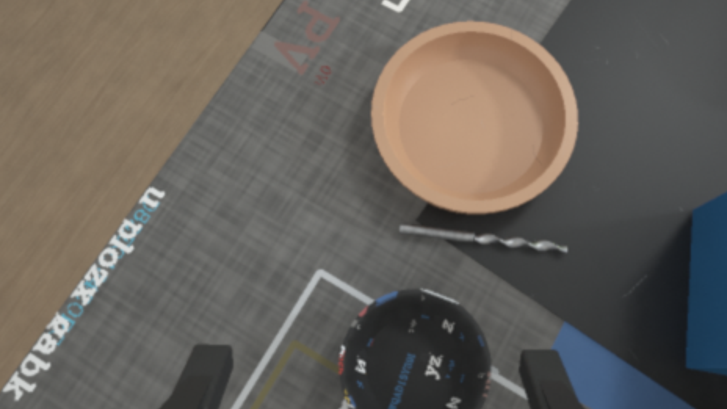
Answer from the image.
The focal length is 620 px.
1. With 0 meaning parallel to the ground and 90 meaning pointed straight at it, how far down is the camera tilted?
75°
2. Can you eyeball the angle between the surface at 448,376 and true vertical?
90°
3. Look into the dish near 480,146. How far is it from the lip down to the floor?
1.3 centimetres
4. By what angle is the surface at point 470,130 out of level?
0°
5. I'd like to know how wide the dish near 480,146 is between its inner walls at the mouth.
7.4 centimetres
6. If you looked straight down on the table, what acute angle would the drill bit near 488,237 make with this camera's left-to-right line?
8°
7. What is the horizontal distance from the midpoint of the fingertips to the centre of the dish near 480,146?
10.5 centimetres
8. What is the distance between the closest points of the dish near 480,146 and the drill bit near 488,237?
0.9 centimetres
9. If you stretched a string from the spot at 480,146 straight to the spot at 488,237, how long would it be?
3.9 centimetres
